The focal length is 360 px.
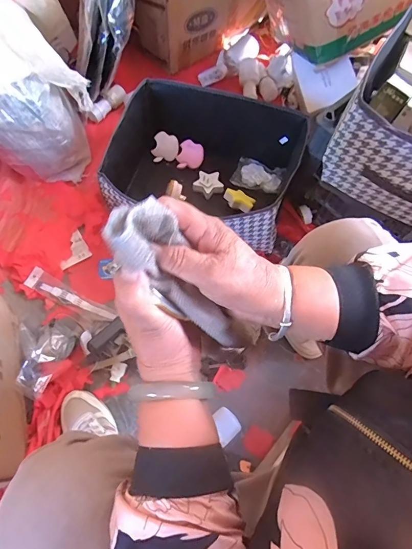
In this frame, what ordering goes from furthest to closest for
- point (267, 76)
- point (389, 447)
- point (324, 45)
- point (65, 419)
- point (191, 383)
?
point (267, 76) → point (324, 45) → point (65, 419) → point (191, 383) → point (389, 447)

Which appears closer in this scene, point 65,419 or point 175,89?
point 65,419

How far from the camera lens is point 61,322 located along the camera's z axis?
0.824 meters

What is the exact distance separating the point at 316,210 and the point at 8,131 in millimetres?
725

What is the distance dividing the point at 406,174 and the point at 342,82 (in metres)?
0.529

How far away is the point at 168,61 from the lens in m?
1.124

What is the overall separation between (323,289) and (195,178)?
0.754 meters

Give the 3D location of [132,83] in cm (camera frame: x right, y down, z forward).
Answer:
(-23.7, -61.4, 116.6)

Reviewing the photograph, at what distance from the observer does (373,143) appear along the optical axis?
1.764 ft

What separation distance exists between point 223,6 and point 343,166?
804 mm

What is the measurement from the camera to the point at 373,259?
0.312 meters

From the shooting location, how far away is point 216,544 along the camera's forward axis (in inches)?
9.96

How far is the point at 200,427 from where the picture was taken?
0.288 metres

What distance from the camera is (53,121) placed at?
2.673 feet

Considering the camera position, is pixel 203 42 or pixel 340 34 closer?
pixel 340 34

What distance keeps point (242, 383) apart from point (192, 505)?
54.0 centimetres

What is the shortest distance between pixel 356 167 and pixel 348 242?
0.890 ft

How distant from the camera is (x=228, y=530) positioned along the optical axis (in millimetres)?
266

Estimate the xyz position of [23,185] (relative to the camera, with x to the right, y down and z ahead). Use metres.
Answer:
(-0.482, -0.235, 0.958)

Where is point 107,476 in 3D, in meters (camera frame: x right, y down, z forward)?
(-0.085, 0.174, 0.313)

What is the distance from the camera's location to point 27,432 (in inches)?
27.74

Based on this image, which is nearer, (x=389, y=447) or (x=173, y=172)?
(x=389, y=447)

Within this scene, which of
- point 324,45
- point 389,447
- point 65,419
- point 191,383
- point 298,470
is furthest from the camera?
point 324,45
